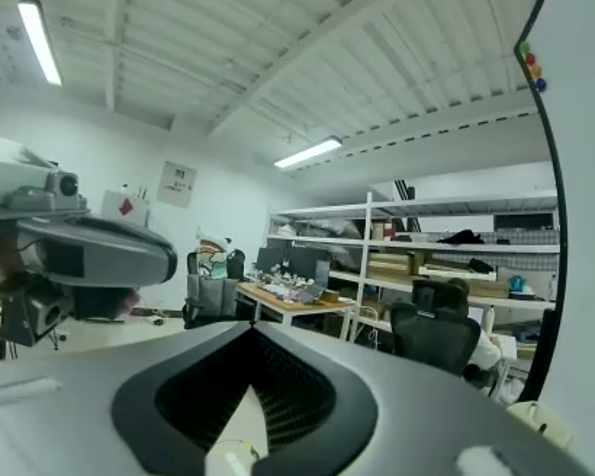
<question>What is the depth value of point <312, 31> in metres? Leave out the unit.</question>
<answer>1.29</answer>
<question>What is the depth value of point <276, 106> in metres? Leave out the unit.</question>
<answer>2.38</answer>
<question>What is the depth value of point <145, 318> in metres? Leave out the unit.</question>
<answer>2.32</answer>
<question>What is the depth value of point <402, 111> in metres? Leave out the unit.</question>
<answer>2.21</answer>
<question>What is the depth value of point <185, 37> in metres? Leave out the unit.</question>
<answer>1.30</answer>
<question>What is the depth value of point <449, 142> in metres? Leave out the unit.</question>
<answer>2.42</answer>
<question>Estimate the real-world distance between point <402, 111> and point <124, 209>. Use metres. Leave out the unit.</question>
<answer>3.31</answer>
